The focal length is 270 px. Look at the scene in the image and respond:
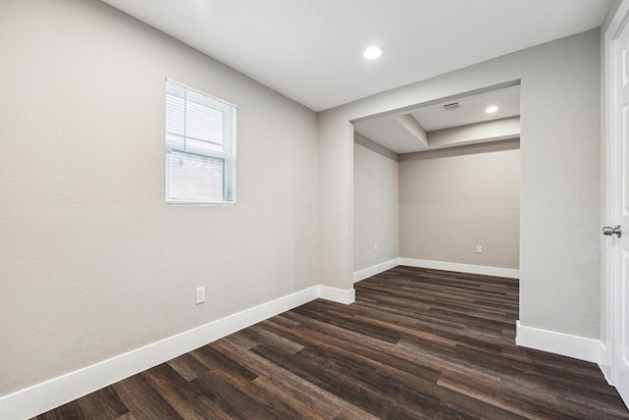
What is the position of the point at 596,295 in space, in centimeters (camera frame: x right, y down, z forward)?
(206, 62, 191)

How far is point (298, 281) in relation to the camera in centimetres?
324

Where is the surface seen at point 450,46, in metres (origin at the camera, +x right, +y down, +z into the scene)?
(1.10, -1.33, 2.17)

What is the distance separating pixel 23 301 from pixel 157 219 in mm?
796

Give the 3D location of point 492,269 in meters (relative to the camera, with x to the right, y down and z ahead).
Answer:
(3.16, 1.06, 4.67)

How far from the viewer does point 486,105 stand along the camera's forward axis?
375 centimetres

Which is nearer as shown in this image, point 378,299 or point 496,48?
point 496,48

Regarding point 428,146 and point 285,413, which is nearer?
point 285,413

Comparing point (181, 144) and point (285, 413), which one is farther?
point (181, 144)

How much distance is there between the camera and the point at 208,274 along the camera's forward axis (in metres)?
2.32

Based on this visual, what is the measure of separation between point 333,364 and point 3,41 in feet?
8.96

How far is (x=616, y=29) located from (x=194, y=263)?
331 centimetres

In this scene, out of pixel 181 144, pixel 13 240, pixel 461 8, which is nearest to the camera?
pixel 13 240

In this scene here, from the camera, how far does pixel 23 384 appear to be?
1446 millimetres

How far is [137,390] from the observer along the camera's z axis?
5.45 feet

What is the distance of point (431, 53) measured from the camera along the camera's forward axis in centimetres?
227

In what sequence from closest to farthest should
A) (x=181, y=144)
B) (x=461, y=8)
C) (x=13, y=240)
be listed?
(x=13, y=240) → (x=461, y=8) → (x=181, y=144)

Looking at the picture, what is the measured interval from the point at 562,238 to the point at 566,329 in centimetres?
70

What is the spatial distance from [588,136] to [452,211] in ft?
10.8

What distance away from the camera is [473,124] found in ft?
15.1

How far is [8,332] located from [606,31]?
160 inches

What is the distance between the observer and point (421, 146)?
5136mm

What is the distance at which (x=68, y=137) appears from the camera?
1.62 metres
